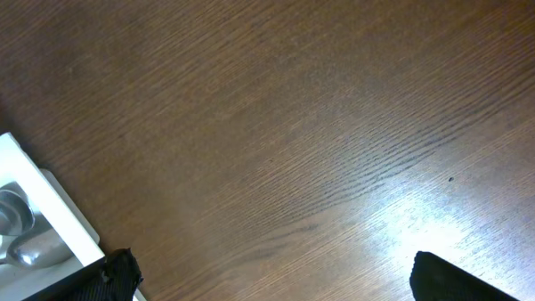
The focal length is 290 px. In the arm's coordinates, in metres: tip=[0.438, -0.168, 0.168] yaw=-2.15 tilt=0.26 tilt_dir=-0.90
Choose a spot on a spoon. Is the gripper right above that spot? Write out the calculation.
Spoon: pixel (37, 249)
Going straight down, the gripper lands at: (256, 163)
Offset right in the picture ≈ -0.191 m
Offset up in the picture ≈ -0.072 m
Picture right, in the arm's axes = (cos(yaw), sin(yaw)) = (cos(-2.15), sin(-2.15)) = (-0.547, -0.837)
Picture up, in the arm's axes = (-sin(yaw), cos(yaw)) = (0.837, -0.547)
Move = offset right * picture right + offset up * picture up = -0.191 * (-0.547, -0.837) + (-0.072) * (0.837, -0.547) = (0.044, 0.199) m
New position = tip + move = (0.438, -0.168) + (0.044, 0.199) = (0.482, 0.031) m
Distance to move = sqrt(0.044^2 + 0.199^2) = 0.204 m
Lined up (within 0.02 m)? 0.204 >= 0.02, so no
